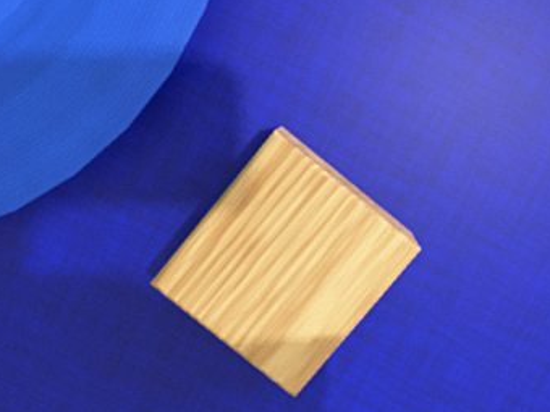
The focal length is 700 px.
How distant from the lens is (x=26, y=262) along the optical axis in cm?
20.5

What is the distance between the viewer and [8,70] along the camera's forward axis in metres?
0.188

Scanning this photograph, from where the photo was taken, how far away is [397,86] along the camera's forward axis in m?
0.188

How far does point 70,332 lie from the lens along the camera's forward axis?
20.7 cm

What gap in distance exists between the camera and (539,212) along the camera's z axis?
0.190m

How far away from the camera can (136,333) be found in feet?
0.674
